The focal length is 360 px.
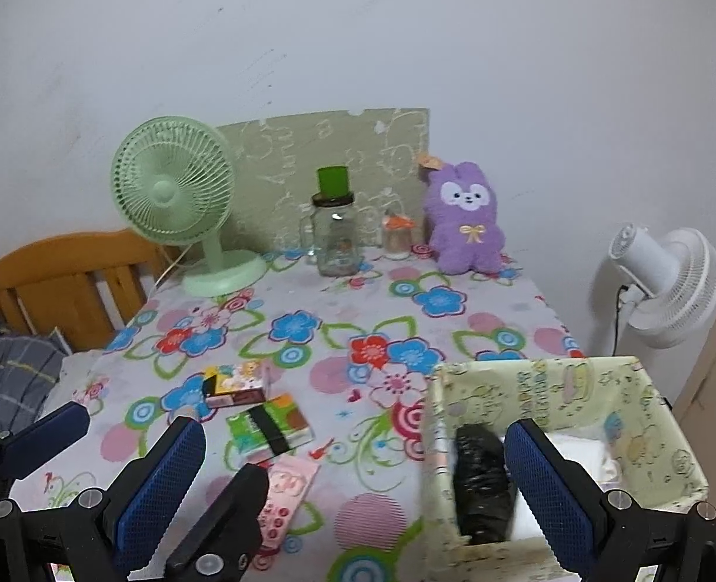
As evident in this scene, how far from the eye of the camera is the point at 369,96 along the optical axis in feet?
2.033

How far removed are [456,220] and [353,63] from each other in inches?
13.99

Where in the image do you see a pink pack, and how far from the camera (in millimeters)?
(286, 496), 264 millimeters

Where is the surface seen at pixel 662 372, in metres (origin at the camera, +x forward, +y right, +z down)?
(0.937, 1.101, 0.267)

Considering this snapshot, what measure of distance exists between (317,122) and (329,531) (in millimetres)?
658

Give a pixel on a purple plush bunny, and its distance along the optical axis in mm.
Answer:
(466,221), 603 mm

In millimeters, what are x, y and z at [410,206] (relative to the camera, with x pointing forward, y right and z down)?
(724, 107, -174)

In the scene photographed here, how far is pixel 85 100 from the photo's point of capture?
577mm

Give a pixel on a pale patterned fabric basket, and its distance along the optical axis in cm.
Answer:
[650,444], 19.9 cm

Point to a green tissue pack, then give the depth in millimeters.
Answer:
(269, 426), 318 millimeters

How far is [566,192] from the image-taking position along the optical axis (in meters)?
0.688

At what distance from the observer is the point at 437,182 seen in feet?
2.105

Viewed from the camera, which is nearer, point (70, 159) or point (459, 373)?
point (459, 373)

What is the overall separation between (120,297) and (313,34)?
0.763 meters

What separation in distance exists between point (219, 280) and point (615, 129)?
0.897 m

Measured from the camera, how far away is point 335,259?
0.622 metres

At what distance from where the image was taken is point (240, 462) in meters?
0.308

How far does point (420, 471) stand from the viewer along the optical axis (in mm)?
290

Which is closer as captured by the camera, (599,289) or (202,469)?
(202,469)

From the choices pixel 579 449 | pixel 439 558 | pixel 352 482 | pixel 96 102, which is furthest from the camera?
pixel 96 102

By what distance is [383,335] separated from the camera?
48.0 cm
